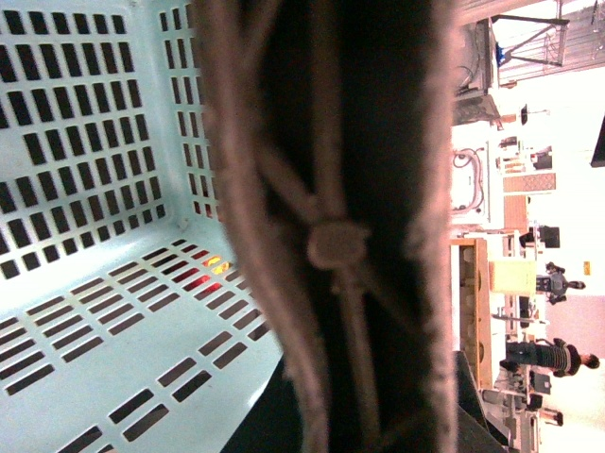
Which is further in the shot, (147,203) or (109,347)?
(147,203)

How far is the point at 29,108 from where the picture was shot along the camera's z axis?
24.5 centimetres

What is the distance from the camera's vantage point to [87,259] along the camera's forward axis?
0.302 m

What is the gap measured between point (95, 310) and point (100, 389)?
2.76 inches

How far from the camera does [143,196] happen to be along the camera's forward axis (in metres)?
0.326

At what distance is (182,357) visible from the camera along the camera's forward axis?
0.796ft

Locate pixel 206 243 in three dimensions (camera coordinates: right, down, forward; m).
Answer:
(-0.084, 0.011, 0.331)

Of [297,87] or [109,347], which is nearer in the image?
[297,87]

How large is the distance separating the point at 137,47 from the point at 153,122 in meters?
0.056

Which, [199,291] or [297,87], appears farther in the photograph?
[199,291]

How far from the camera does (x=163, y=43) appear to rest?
28.3 centimetres

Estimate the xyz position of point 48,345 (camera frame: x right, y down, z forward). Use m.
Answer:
(-0.167, 0.076, 0.247)

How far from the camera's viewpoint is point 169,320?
0.267m

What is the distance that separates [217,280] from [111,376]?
10.0 cm

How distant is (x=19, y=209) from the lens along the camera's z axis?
0.845 feet

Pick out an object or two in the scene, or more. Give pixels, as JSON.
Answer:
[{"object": "brown handle", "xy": [332, 245]}]

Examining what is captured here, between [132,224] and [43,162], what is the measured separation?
84 mm

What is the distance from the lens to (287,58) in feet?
0.197
